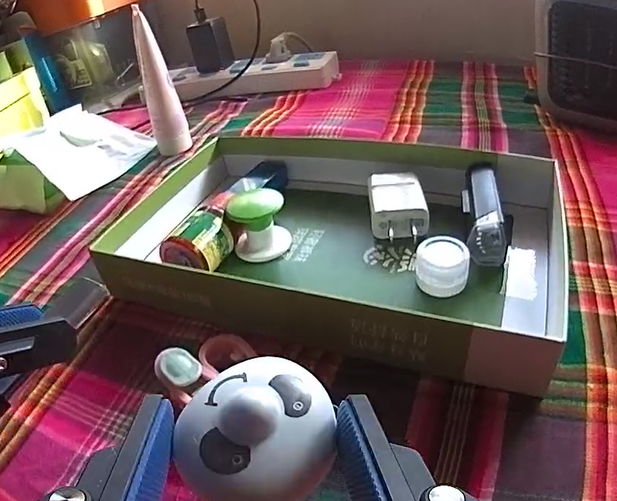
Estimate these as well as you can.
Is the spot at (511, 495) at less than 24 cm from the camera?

Yes

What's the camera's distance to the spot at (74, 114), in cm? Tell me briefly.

44.1 cm.

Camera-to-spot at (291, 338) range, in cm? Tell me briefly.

21.9 cm from the camera.

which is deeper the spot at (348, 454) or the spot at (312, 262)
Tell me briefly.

The spot at (312, 262) is the more distant one.

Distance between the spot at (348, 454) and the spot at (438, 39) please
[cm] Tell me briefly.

Just about 60.7 cm.

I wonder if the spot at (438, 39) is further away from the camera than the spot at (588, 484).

Yes

